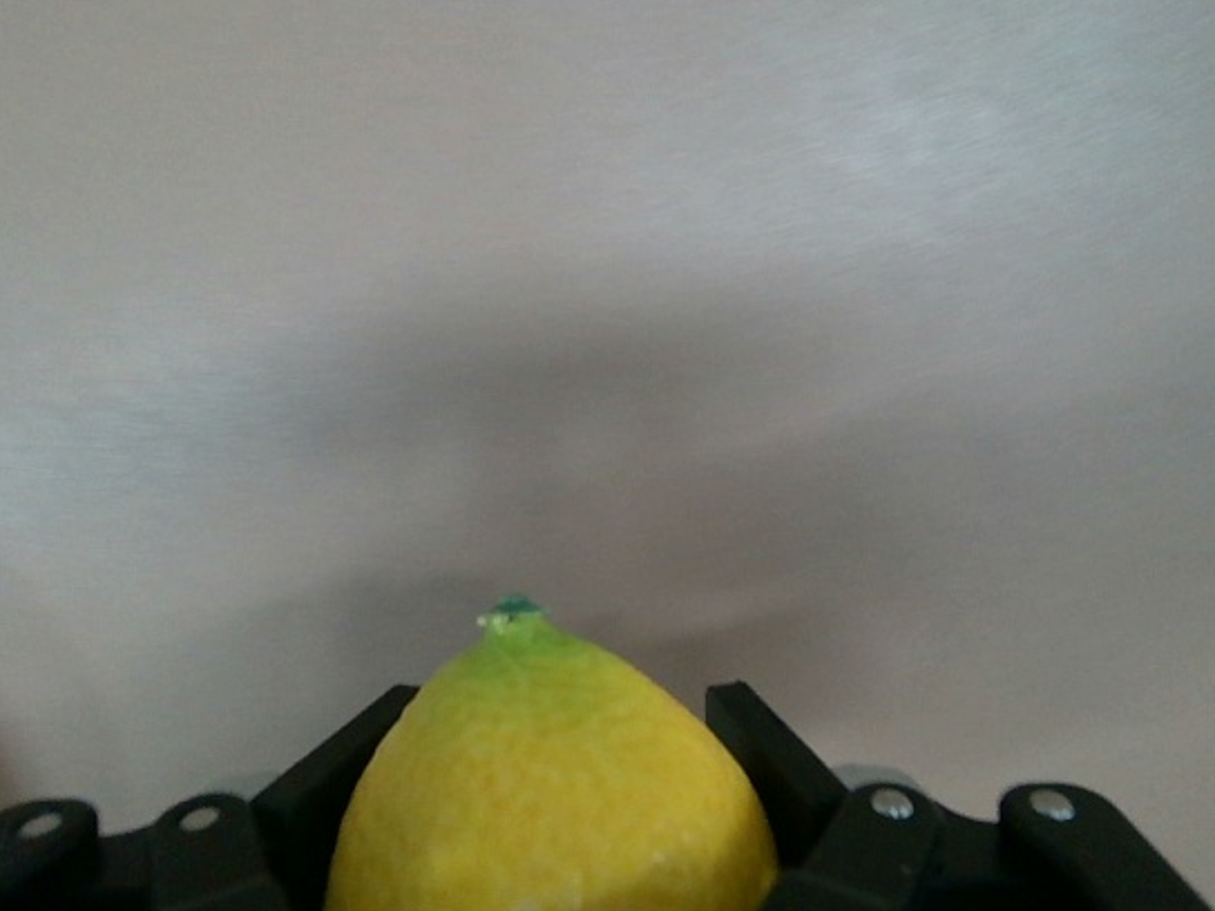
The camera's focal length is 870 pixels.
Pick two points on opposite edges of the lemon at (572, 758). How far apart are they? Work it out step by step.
Real span ≈ 5.0 cm
Endpoints: (374, 758), (731, 758)
Span in pixels = 731 - 374 = 357 px
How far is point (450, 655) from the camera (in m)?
0.21
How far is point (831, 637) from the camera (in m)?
0.20
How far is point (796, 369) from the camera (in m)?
0.19
